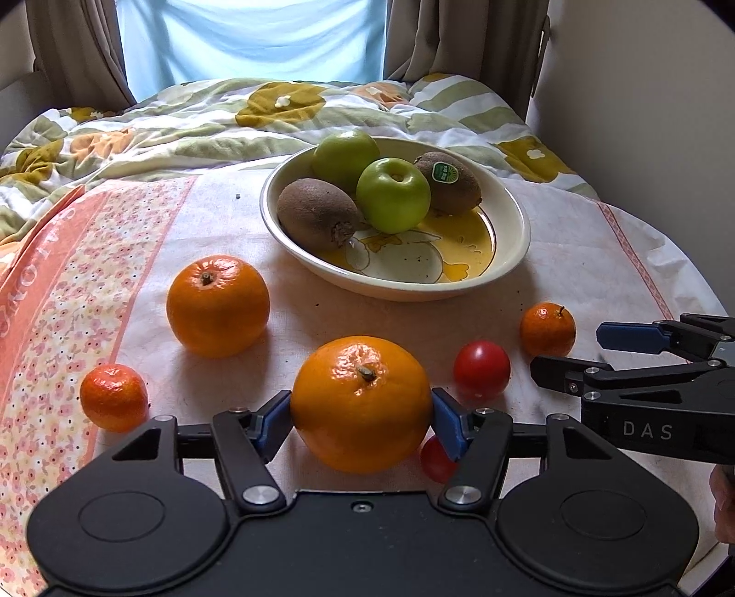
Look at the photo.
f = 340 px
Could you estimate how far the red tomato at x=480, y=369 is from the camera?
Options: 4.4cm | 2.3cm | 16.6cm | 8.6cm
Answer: 16.6cm
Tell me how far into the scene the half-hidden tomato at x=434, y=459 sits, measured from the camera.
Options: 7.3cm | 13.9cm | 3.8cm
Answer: 13.9cm
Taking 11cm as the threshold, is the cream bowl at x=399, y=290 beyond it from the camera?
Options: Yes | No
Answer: Yes
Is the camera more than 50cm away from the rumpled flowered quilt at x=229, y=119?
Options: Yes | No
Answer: Yes
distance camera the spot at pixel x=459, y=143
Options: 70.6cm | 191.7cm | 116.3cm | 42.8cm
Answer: 70.6cm
